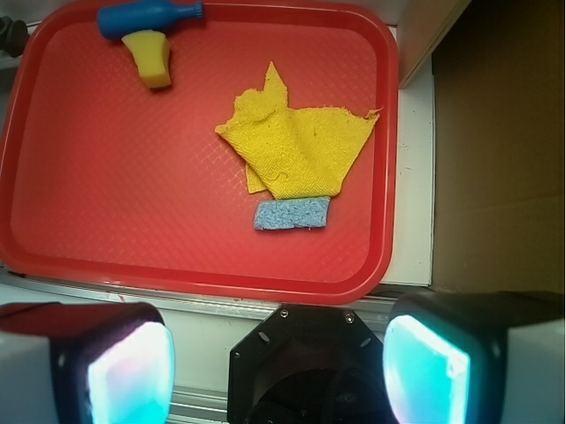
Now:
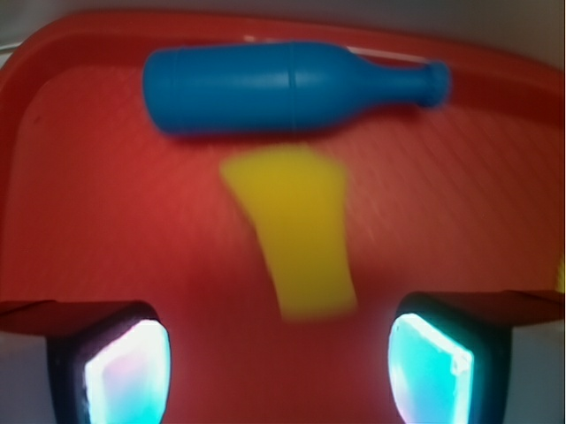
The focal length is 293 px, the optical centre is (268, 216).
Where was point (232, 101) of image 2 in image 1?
[129, 22]
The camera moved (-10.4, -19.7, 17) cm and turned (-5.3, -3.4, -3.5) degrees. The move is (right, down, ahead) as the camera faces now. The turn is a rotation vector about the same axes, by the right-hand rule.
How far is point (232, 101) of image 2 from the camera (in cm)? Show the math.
Same point in image 1: (129, 22)
Lens distortion: too large to triangulate
Estimated depth ~ 11.0 cm
